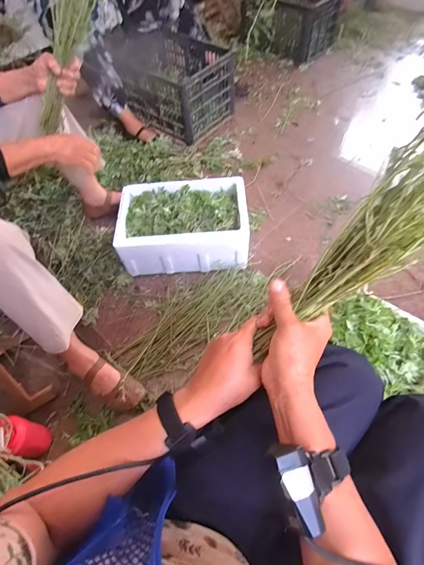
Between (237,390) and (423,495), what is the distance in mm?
226

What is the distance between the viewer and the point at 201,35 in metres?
1.420

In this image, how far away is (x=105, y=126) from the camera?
1.447 metres

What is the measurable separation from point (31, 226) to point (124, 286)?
1.463ft

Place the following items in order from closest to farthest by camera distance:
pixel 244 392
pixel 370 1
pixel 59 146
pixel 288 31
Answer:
pixel 244 392 → pixel 59 146 → pixel 288 31 → pixel 370 1

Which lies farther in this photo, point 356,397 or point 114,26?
point 114,26

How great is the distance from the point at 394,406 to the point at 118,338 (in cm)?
74.8

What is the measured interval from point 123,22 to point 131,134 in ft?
1.416

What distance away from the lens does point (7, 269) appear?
63.1cm

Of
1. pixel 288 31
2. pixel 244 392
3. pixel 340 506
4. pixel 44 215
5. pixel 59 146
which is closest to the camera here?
pixel 340 506

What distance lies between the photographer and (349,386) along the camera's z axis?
0.401 m

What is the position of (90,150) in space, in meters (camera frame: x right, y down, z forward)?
(-0.303, -0.330, 0.793)

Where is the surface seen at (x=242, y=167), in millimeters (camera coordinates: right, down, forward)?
(122, -469, 1294)

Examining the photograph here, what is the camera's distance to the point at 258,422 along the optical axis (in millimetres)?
437

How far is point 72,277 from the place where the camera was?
1.018 m

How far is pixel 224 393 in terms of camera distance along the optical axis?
1.194ft

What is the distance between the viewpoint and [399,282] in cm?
99.3

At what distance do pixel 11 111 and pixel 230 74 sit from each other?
0.891 m

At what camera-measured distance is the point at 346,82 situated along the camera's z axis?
1.525 meters

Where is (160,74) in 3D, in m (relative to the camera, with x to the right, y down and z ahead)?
(-0.246, -0.993, 1.512)

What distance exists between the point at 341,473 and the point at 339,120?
4.851 feet

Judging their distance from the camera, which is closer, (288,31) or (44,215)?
(44,215)

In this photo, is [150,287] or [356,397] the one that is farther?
[150,287]
